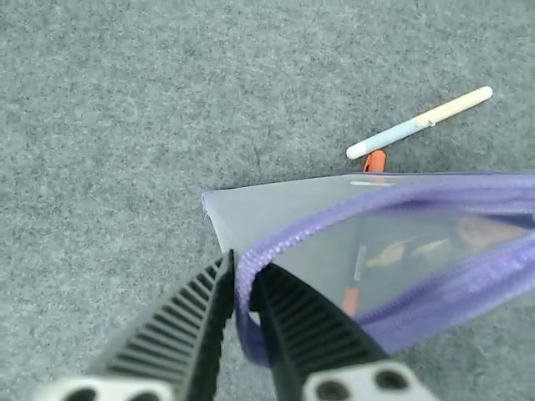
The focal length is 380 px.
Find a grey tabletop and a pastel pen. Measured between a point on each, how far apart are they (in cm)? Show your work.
Grey tabletop: at (125, 101), depth ≈ 32.5 cm
Pastel pen: at (418, 125), depth ≈ 31.8 cm
Gap in the image plane ≈ 24.9 cm
Depth gap = 32.5 − 31.8 = 0.7 cm
Total distance = √(gap in the image plane² + depth gap²) = √(24.9² + 0.7²) = 24.9 cm
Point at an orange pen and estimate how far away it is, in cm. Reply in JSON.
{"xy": [376, 161], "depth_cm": 31.1}
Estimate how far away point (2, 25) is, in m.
0.34
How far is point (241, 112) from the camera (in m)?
0.33
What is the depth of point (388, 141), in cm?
31.7
